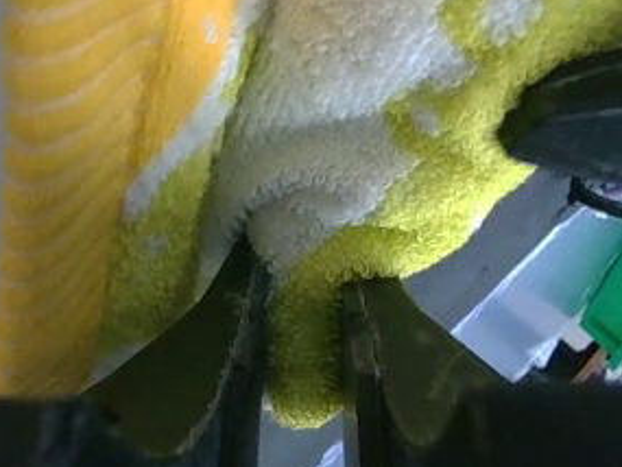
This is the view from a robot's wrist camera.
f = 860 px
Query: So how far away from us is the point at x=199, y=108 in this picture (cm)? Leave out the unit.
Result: 9.8
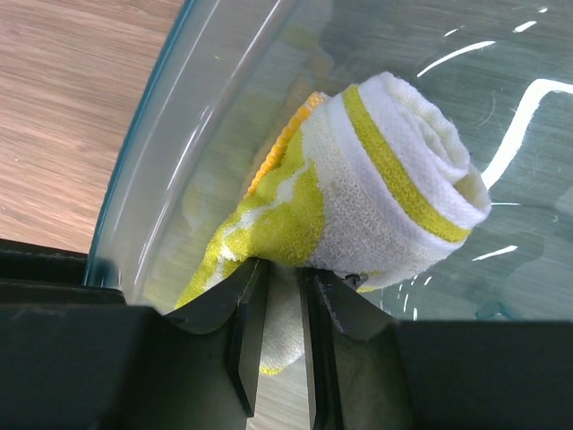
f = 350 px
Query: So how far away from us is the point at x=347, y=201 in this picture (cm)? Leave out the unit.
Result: 9.6
